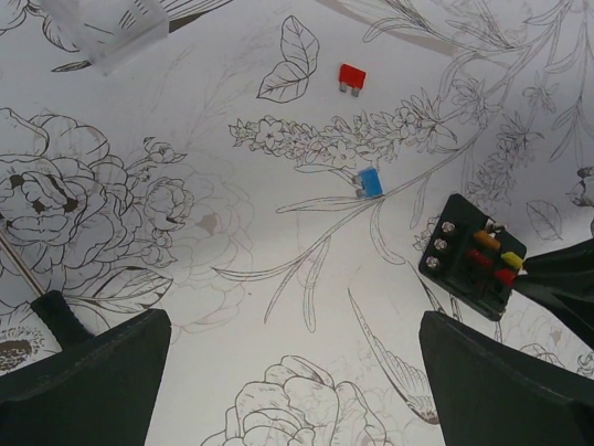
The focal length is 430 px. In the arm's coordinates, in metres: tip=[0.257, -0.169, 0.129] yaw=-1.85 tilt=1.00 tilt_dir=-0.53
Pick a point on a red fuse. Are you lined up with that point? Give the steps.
Red fuse: pixel (353, 77)
Going straight down, the gripper lands at: (216, 310)
Gap right in the picture: about 0.095 m
Gap up in the picture: about 0.163 m
Picture right, in the arm's axes = (cos(yaw), sin(yaw)) = (cos(-1.85), sin(-1.85)) = (-0.276, -0.961)
Picture up, in the arm's axes = (-sin(yaw), cos(yaw)) = (0.961, -0.276)
Move = gap right * picture right + gap up * picture up = 0.095 * (-0.276, -0.961) + 0.163 * (0.961, -0.276) = (0.130, -0.136) m
Goal = tip + move = (0.257, -0.169) + (0.130, -0.136) = (0.387, -0.305) m
Length of the move = sqrt(0.130^2 + (-0.136)^2) = 0.188 m
Lined up (within 0.02 m)? 0.188 >= 0.02, so no
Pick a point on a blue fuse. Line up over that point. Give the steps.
Blue fuse: pixel (368, 177)
Going straight down, the gripper lands at: (216, 310)
Gap right in the picture: about 0.106 m
Gap up in the picture: about 0.093 m
Picture right, in the arm's axes = (cos(yaw), sin(yaw)) = (cos(-1.85), sin(-1.85)) = (-0.276, -0.961)
Picture up, in the arm's axes = (-sin(yaw), cos(yaw)) = (0.961, -0.276)
Move = gap right * picture right + gap up * picture up = 0.106 * (-0.276, -0.961) + 0.093 * (0.961, -0.276) = (0.060, -0.128) m
Goal = tip + move = (0.257, -0.169) + (0.060, -0.128) = (0.317, -0.297) m
Length of the move = sqrt(0.060^2 + (-0.128)^2) = 0.141 m
Lined up before moving (within 0.02 m)? 0.141 >= 0.02, so no
